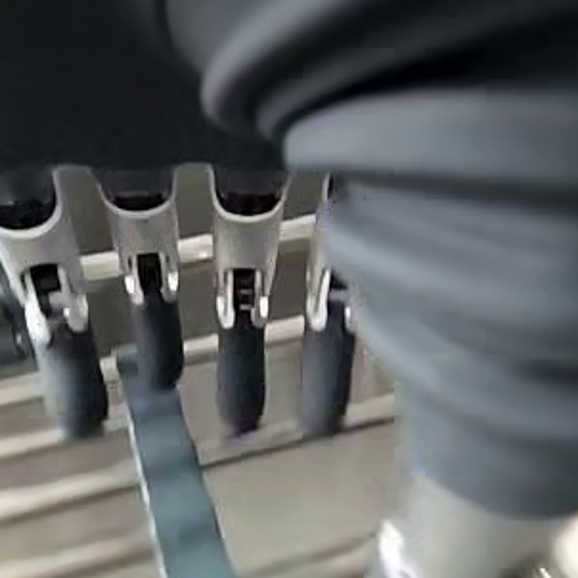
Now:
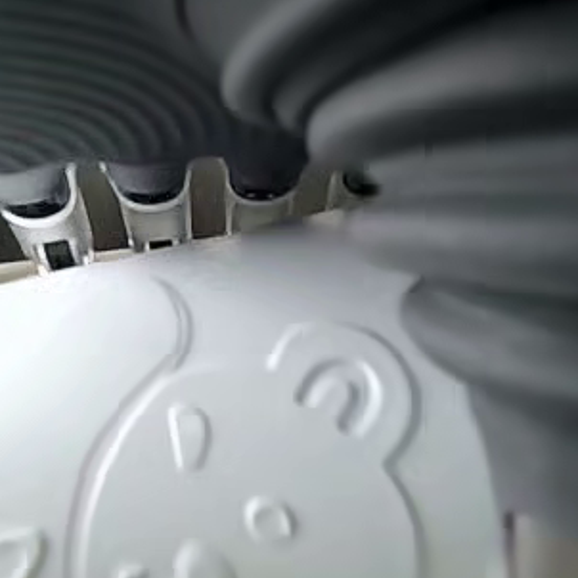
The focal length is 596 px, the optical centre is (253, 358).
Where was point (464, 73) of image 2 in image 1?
moved
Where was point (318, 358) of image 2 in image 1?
out of view
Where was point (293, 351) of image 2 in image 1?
out of view
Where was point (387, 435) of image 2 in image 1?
out of view
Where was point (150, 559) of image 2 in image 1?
out of view
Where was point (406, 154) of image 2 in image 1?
on the gripper
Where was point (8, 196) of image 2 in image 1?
on the gripper
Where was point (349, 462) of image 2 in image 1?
out of view
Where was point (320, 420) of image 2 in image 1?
out of view
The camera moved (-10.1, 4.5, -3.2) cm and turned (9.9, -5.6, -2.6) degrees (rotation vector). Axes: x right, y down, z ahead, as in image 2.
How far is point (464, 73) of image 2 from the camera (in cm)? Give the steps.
In image 1: it moved, so can't triangulate
Estimated depth ≈ 5.2 cm
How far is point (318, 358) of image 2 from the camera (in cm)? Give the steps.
In image 1: out of view, so can't triangulate
Estimated depth ≈ 8.0 cm
